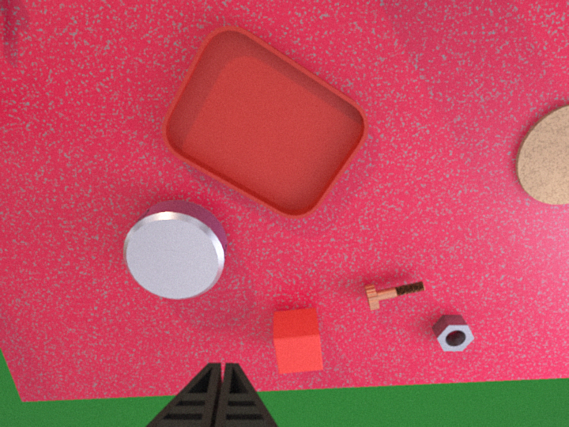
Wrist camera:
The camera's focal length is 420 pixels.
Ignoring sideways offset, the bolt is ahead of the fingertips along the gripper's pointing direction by 9.8 inches.
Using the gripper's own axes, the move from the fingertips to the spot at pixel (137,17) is 3.5 inches left, 3.1 inches up and 10.8 inches forward.
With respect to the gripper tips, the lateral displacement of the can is 2.8 inches left.
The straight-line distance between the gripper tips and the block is 11.6 inches.
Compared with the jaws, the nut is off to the right.
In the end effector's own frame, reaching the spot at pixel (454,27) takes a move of 5.8 inches right, 2.8 inches up and 10.7 inches forward.
